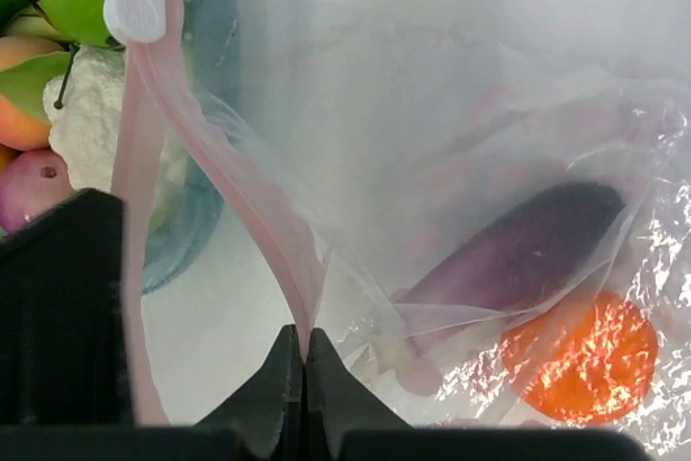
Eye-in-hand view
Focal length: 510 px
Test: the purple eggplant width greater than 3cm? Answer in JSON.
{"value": true}
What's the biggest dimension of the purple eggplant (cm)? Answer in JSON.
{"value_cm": 10.9}
